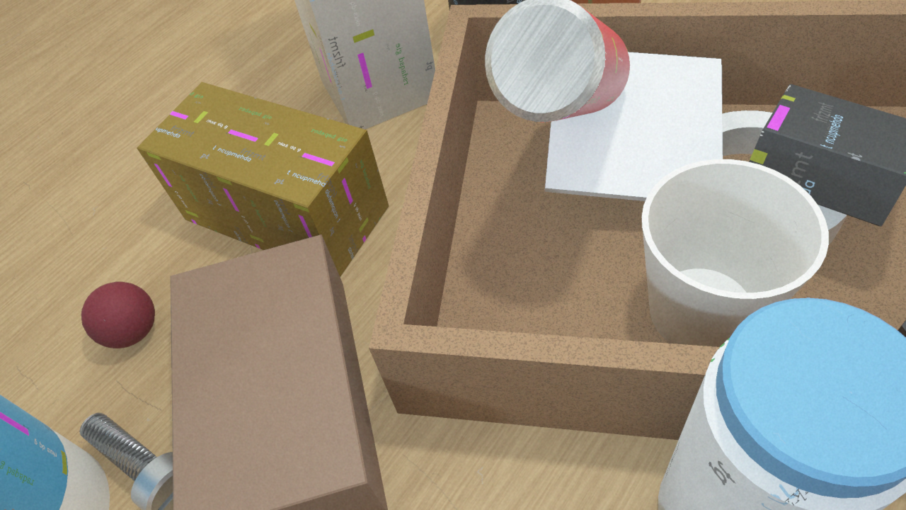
* **the can at pixel (555, 61) z distance from camera (m):** 0.297
* **the ball at pixel (117, 314) depth from viewpoint (m):** 0.397
* **proximity winner the spot at (894, 393) vs the box at pixel (836, 152):** spot at (894, 393)
* **the spot at (877, 308) distance from lens (m):** 0.381
* **distance to the spot at (478, 93) minus distance to the spot at (272, 336) (m):** 0.153
* **the spot at (896, 210) distance to camera (m):** 0.416
* **far object the spot at (185, 102) vs the spot at (378, 448):** spot at (185, 102)
